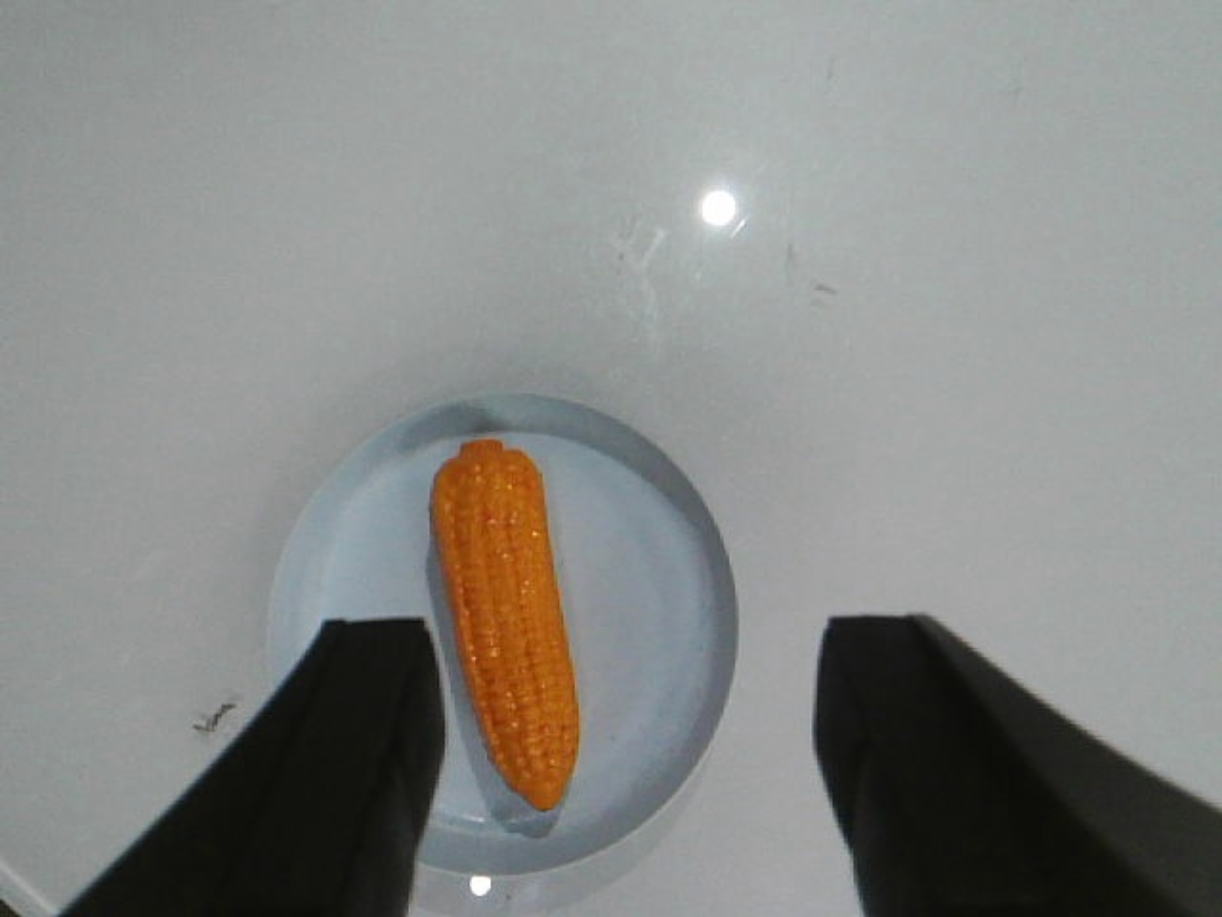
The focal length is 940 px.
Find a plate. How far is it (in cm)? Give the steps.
Location: (642, 564)
Opposite edges: (372, 440), (661, 805)
Size in the image = √((661 - 372)² + (805 - 440)²) = 466 px
Physical size ≈ 18.6 cm
Depth = focal length × physical size / size in the image = 940 × 18.6 / 466 = 37.5 cm
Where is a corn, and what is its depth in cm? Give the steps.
Location: (489, 511)
Opposite edges: (478, 442), (537, 806)
Size in the image = √((537 - 478)² + (806 - 442)²) = 369 px
Physical size ≈ 13.5 cm
Depth = focal length × physical size / size in the image = 940 × 13.5 / 369 = 34.4 cm
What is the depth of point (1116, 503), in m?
0.395
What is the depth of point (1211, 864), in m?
0.067
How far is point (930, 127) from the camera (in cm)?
43.4
